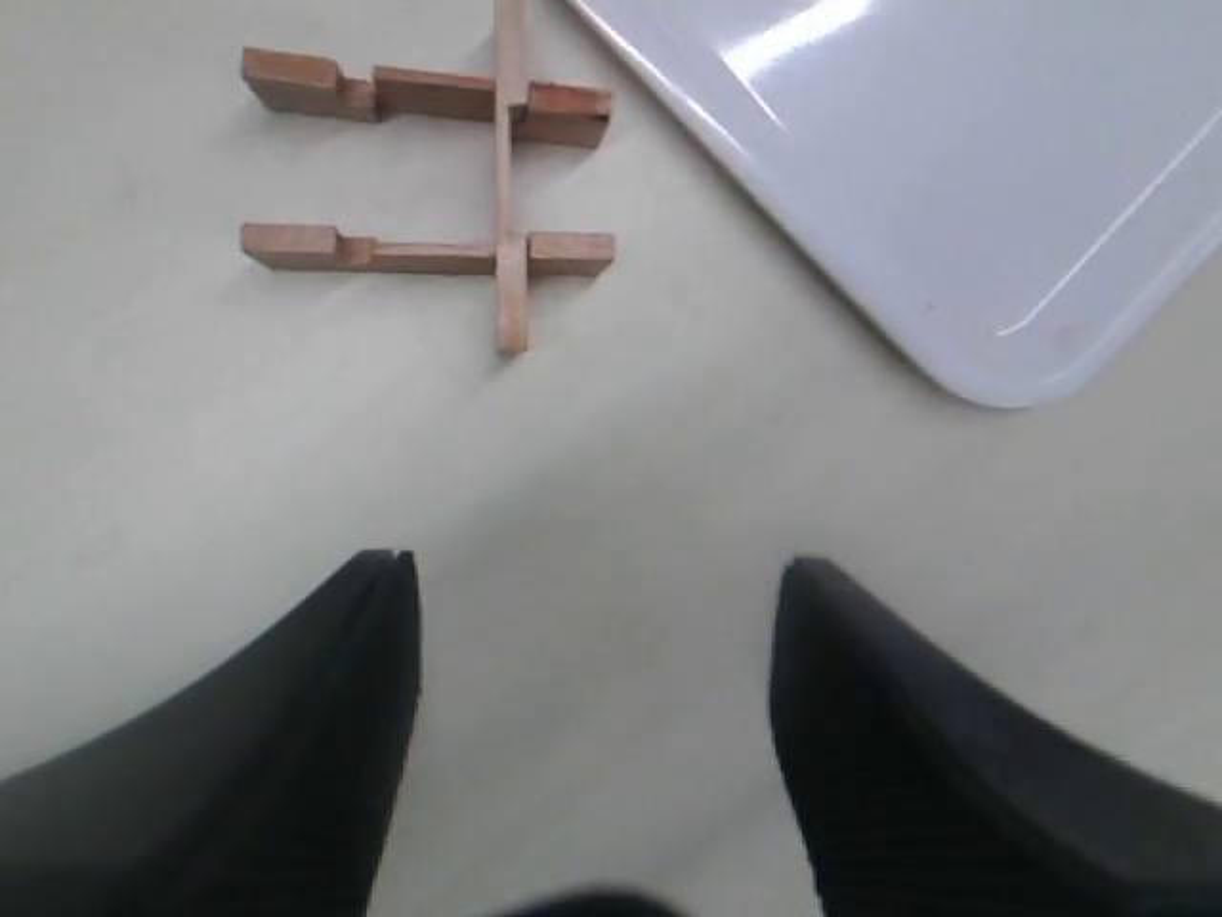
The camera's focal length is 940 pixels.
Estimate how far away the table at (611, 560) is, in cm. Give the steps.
Actual size ≈ 19.2 cm
Edges: (611, 62), (611, 879)
Size in pixels = 879 - 62 = 817 px
Depth = focal length · actual size / size in pixels = 940 · 19.2 / 817 = 22.1 cm
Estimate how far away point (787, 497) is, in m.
0.227
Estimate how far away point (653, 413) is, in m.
0.223
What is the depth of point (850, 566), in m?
0.229
